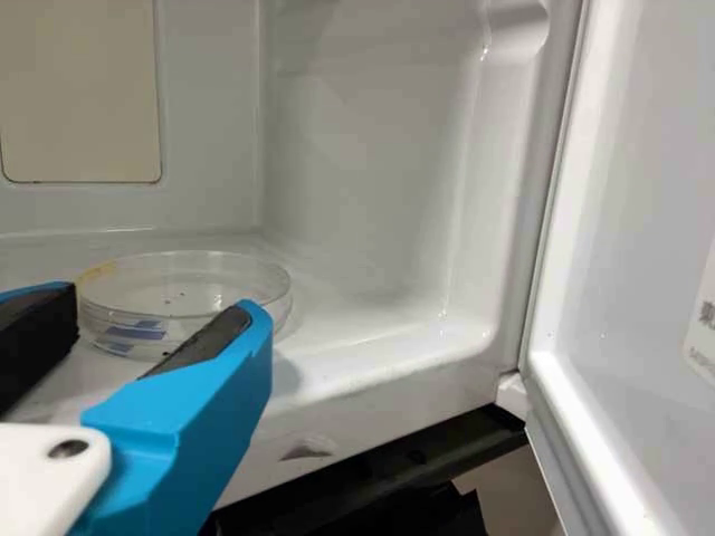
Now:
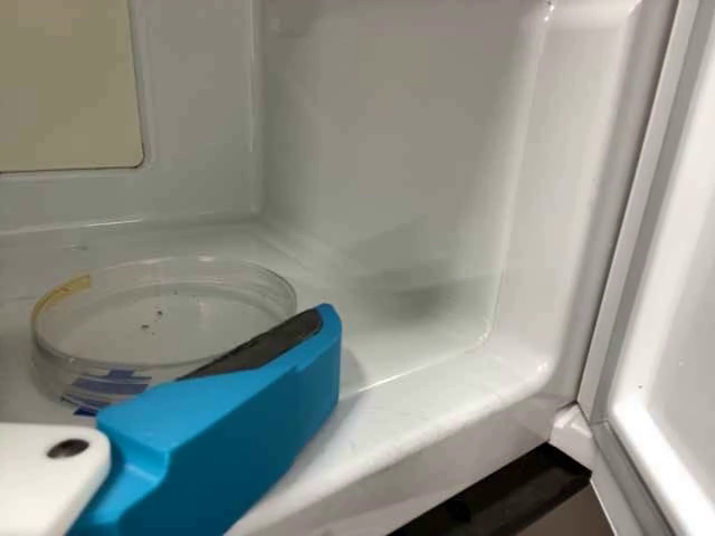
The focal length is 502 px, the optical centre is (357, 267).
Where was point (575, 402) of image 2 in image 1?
[517, 369]
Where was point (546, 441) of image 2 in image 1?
[492, 402]
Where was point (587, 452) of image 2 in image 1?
[522, 406]
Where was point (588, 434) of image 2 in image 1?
[524, 392]
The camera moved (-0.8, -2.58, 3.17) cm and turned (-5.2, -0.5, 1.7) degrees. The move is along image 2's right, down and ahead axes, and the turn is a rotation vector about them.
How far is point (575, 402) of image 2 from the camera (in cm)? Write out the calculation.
Match in image 1: (517, 369)
Lens distortion: small
With the camera's turn undone = (517, 369) rotated by (5.2, 0.5, -1.7) degrees = (522, 318)
Parallax in y = 318 − 402 = -84 px
Pixels from centre = 318 − 267 = 51 px
Depth = (focal length × move down − pixels from centre × move ahead) / parallax = (502 × (-2.58) − 51 × 3.17) / (-84) = (-1295.16 − 161.67) / (-84) = -1456.83 / (-84) = 17.3 cm
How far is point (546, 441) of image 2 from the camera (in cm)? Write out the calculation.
Match in image 1: (492, 402)
Lens distortion: small
With the camera's turn undone = (492, 402) rotated by (5.2, 0.5, -1.7) degrees = (497, 350)
Parallax in y = 350 − 441 = -91 px
Pixels from centre = 350 − 267 = 83 px
Depth = (focal length × move down − pixels from centre × move ahead) / parallax = (502 × (-2.58) − 83 × 3.17) / (-91) = (-1295.16 − 263.11) / (-91) = -1558.27 / (-91) = 17.1 cm
